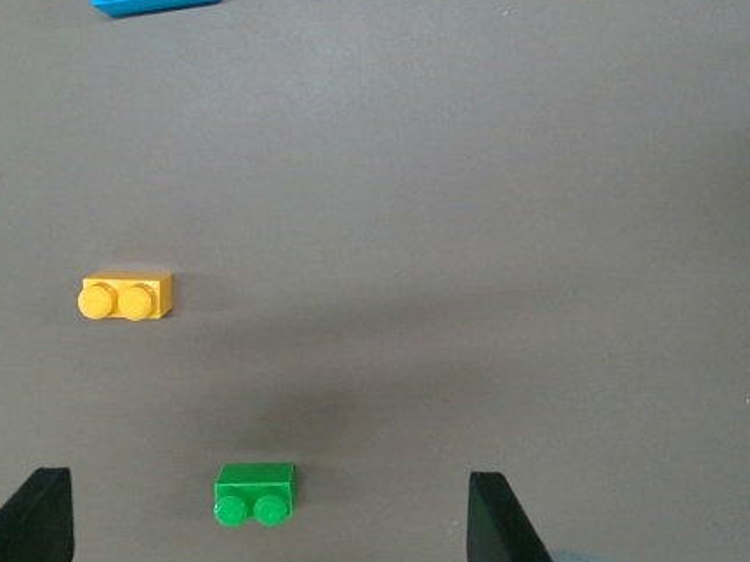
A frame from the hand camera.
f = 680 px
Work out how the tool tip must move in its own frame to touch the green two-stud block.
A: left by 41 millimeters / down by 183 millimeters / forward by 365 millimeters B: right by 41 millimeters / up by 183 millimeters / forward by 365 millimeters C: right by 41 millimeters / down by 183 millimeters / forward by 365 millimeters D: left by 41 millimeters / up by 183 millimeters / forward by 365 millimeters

A

